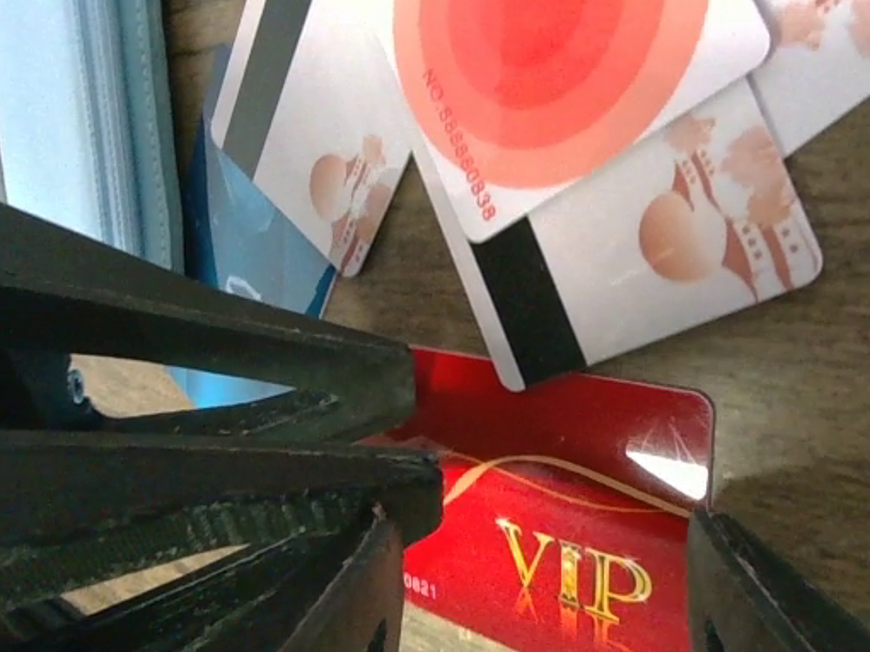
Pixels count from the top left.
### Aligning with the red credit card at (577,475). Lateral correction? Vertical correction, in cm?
right 0.5 cm and up 0.2 cm

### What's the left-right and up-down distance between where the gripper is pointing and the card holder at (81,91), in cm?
left 11.1 cm and up 5.3 cm

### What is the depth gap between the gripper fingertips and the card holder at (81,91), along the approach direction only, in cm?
9.2 cm

